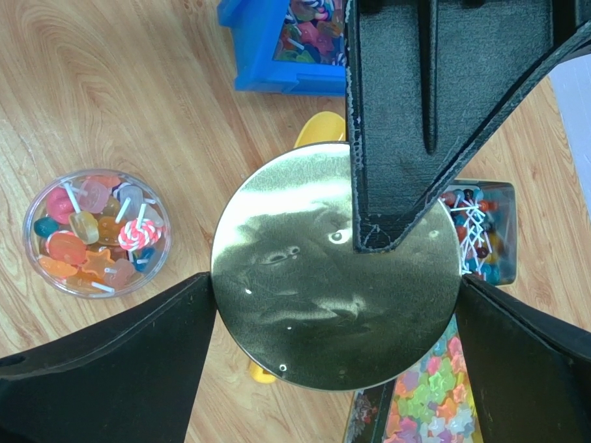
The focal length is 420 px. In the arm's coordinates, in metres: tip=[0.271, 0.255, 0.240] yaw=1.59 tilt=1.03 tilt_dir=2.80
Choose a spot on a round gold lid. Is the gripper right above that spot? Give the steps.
Round gold lid: at (313, 293)
Going straight down, the gripper lands at: (331, 281)
Offset right in the image ≈ -0.013 m
Offset up in the image ≈ -0.004 m
Image right, in the arm's axes = (cos(yaw), sin(yaw)) = (cos(1.59), sin(1.59)) = (-0.019, 1.000)
Image up, in the arm's axes = (-sin(yaw), cos(yaw)) = (-1.000, -0.019)
Move = offset right · image right + offset up · image up = -0.013 · (-0.019, 1.000) + (-0.004) · (-1.000, -0.019) = (0.004, -0.013) m
Goal = tip + move = (0.271, 0.255) + (0.004, -0.013) = (0.275, 0.242) m
Length of the move = √(0.004² + (-0.013)²) = 0.014 m
Lined up (within 0.02 m)? 0.014 < 0.02, so yes
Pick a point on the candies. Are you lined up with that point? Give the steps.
Candies: at (98, 232)
Going straight down, the gripper lands at: (331, 281)
Offset right in the image ≈ -0.072 m
Offset up in the image ≈ 0.023 m
Image right, in the arm's axes = (cos(yaw), sin(yaw)) = (cos(1.59), sin(1.59)) = (-0.019, 1.000)
Image up, in the arm's axes = (-sin(yaw), cos(yaw)) = (-1.000, -0.019)
Move = offset right · image right + offset up · image up = -0.072 · (-0.019, 1.000) + 0.023 · (-1.000, -0.019) = (-0.022, -0.072) m
Goal = tip + move = (0.271, 0.255) + (-0.022, -0.072) = (0.249, 0.183) m
Length of the move = √((-0.022)² + (-0.072)²) = 0.075 m
Lined up (within 0.02 m)? 0.075 ≥ 0.02, so no
